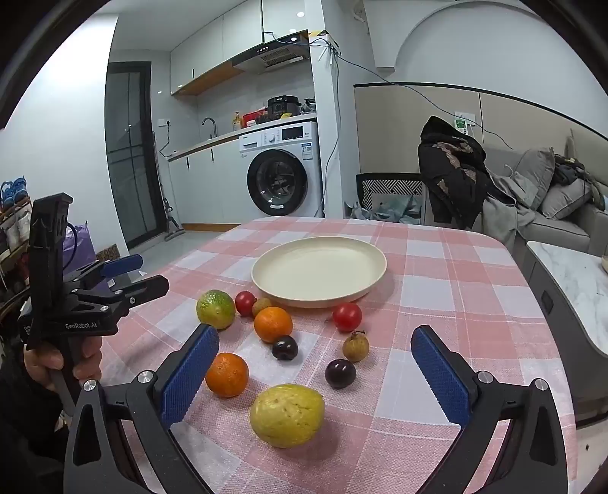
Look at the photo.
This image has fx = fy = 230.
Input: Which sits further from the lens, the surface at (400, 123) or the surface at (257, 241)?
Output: The surface at (400, 123), I'd say.
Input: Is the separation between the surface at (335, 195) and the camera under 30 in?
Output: no
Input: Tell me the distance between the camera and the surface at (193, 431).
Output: It's roughly 5.1 in from the lens.
